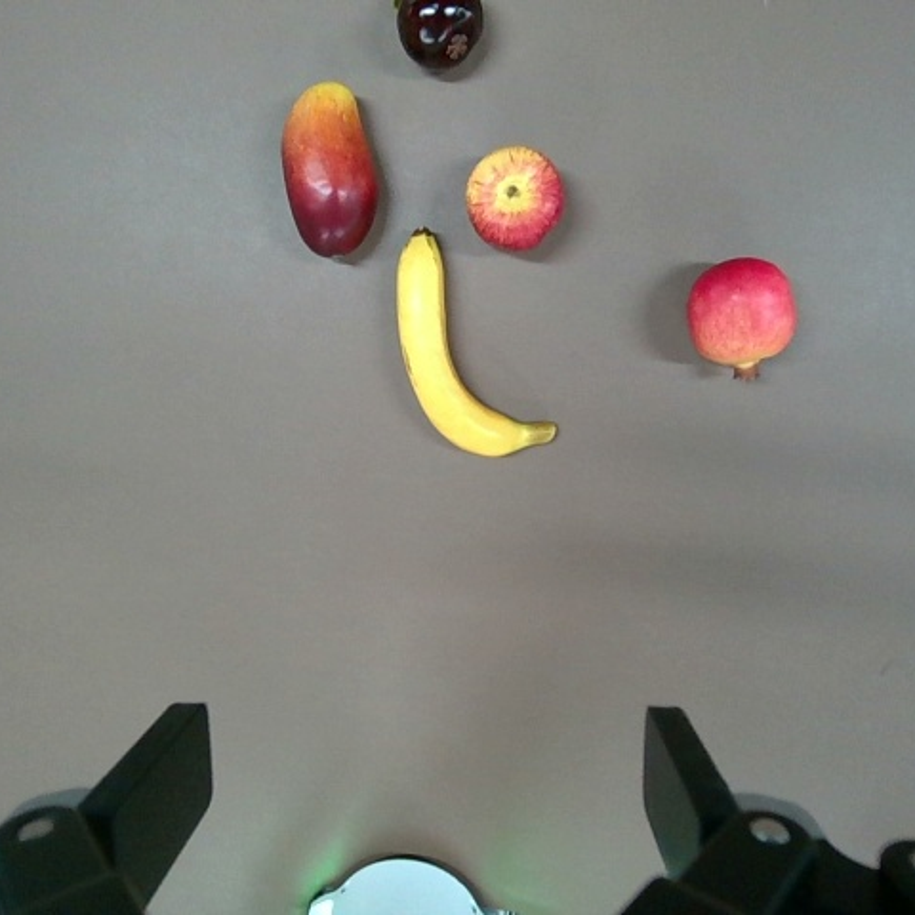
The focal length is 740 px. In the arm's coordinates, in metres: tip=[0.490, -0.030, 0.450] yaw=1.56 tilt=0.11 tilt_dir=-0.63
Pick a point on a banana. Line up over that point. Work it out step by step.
Banana: pixel (473, 427)
Going straight down, the gripper lands at: (493, 450)
Offset right in the picture ≈ -0.015 m
Offset up in the picture ≈ 0.019 m
Picture right, in the arm's axes = (cos(yaw), sin(yaw)) = (cos(1.56), sin(1.56)) = (0.011, 1.000)
Picture up, in the arm's axes = (-sin(yaw), cos(yaw)) = (-1.000, 0.011)
Move = offset right * picture right + offset up * picture up = -0.015 * (0.011, 1.000) + 0.019 * (-1.000, 0.011) = (-0.019, -0.015) m
New position = tip + move = (0.490, -0.030) + (-0.019, -0.015) = (0.471, -0.045) m
Distance to move = sqrt((-0.019)^2 + (-0.015)^2) = 0.024 m
Already lined up (within 0.02 m)? 0.024 >= 0.02, so no
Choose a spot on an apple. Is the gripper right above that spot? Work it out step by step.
Apple: pixel (515, 189)
Going straight down, the gripper lands at: (493, 450)
Offset right in the picture ≈ 0.019 m
Offset up in the picture ≈ 0.189 m
Picture right, in the arm's axes = (cos(yaw), sin(yaw)) = (cos(1.56), sin(1.56)) = (0.011, 1.000)
Picture up, in the arm's axes = (-sin(yaw), cos(yaw)) = (-1.000, 0.011)
Move = offset right * picture right + offset up * picture up = 0.019 * (0.011, 1.000) + 0.189 * (-1.000, 0.011) = (-0.189, 0.021) m
New position = tip + move = (0.490, -0.030) + (-0.189, 0.021) = (0.301, -0.009) m
Distance to move = sqrt((-0.189)^2 + 0.021^2) = 0.190 m
Lined up (within 0.02 m)? 0.190 >= 0.02, so no
